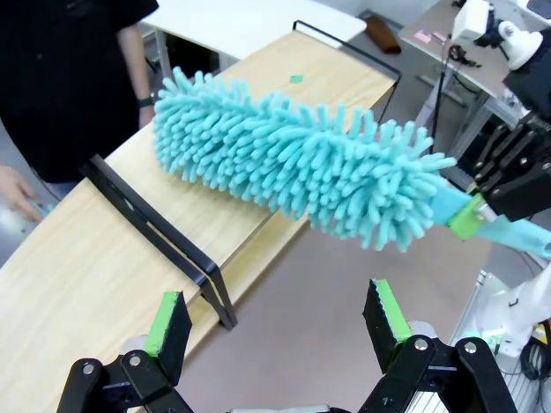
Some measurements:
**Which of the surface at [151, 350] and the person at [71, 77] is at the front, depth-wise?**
The surface at [151, 350]

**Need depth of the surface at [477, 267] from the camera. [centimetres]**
Around 68 cm

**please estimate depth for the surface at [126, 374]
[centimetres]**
Around 8 cm

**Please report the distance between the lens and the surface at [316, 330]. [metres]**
Around 0.60 m

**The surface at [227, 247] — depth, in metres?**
Around 0.31 m

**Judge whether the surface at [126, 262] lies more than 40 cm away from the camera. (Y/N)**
N

